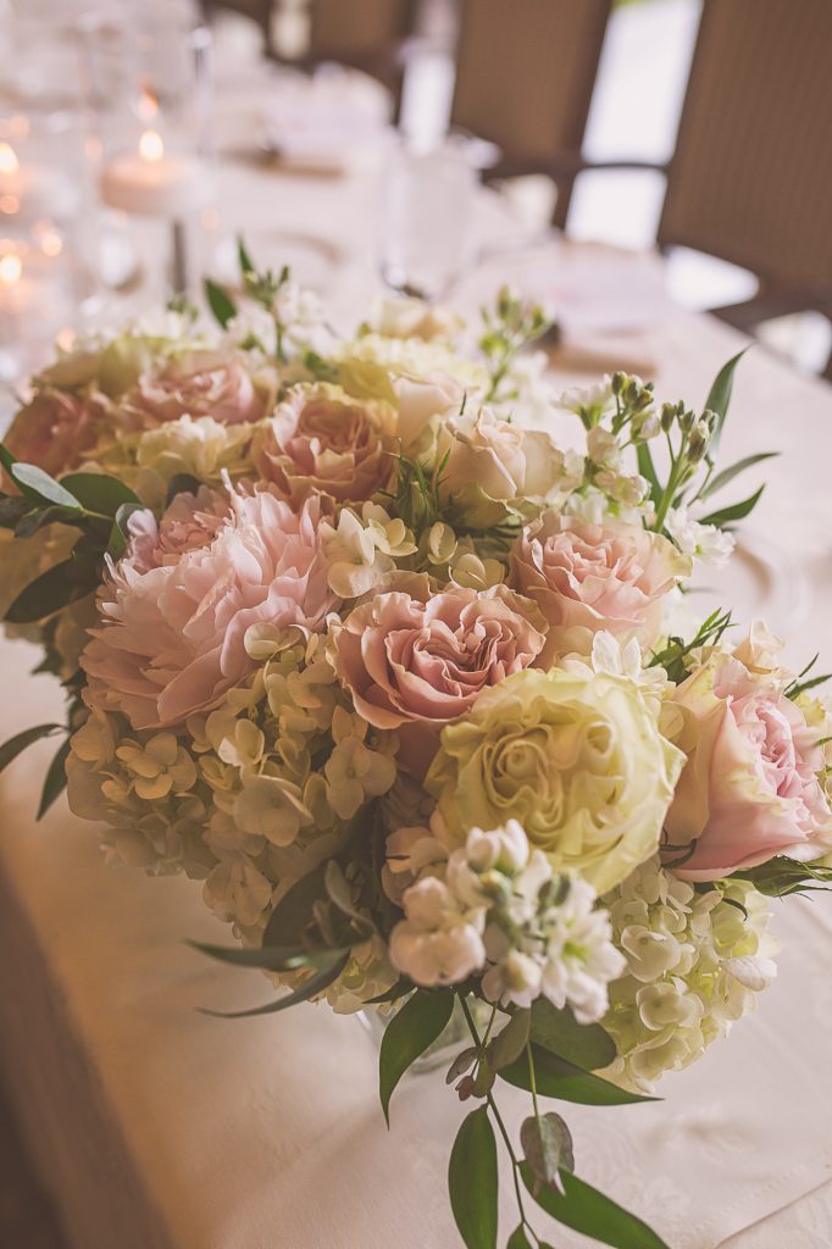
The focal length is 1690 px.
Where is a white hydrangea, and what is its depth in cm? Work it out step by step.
Pixel: (681, 969)
Endpoints: (638, 1088), (728, 881)
Size in the image = sqrt((728 - 638)^2 + (1088 - 881)^2) = 226 px
True size ≈ 8.3 cm
Depth = focal length * true size / size in the image = 1690 * 8.3 / 226 = 62.1 cm
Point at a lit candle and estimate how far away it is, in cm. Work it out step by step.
Pixel: (155, 181)
Endpoints: (101, 175), (210, 187)
Size in the image = sqrt((210 - 101)^2 + (187 - 175)^2) = 110 px
True size ≈ 8.0 cm
Depth = focal length * true size / size in the image = 1690 * 8.0 / 110 = 122.9 cm
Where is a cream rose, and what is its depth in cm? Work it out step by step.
Pixel: (560, 770)
Endpoints: (443, 739), (670, 799)
Size in the image = sqrt((670 - 443)^2 + (799 - 739)^2) = 235 px
True size ≈ 8.0 cm
Depth = focal length * true size / size in the image = 1690 * 8.0 / 235 = 57.5 cm
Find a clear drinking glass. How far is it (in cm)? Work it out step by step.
Pixel: (426, 218)
Endpoints: (419, 297), (433, 148)
Size in the image = sqrt((433 - 419)^2 + (297 - 148)^2) = 150 px
True size ≈ 11.1 cm
Depth = focal length * true size / size in the image = 1690 * 11.1 / 150 = 125.1 cm
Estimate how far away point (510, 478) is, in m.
0.657
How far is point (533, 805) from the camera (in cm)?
57.4
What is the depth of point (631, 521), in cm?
68.1
